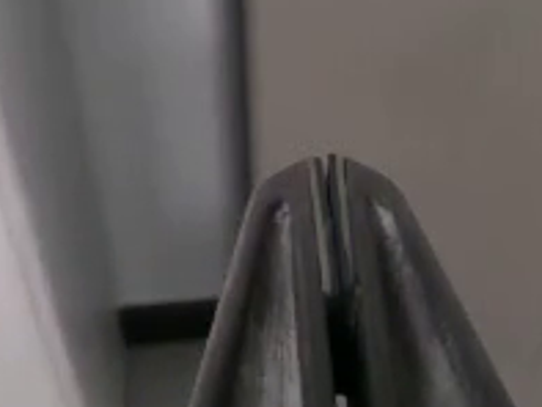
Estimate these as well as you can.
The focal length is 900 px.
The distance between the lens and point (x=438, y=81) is 69.7 cm.
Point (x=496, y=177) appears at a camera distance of 79.7 cm.
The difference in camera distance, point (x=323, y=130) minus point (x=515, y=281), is -22.2 cm.
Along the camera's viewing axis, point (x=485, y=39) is 67.2 cm out.
